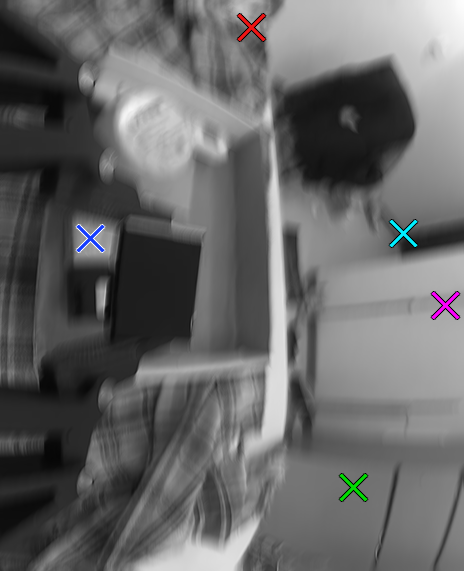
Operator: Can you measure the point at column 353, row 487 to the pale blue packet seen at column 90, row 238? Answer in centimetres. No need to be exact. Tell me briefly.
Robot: approx 119 cm
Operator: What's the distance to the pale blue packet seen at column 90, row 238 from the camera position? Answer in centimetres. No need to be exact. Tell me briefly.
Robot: Somewhere near 18 cm.
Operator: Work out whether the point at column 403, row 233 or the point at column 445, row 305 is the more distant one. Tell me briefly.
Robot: I think the point at column 403, row 233.
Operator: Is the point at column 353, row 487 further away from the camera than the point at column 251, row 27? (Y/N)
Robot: Y.
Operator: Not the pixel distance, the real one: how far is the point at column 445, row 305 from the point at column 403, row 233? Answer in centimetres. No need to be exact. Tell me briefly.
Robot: I get 308 cm.
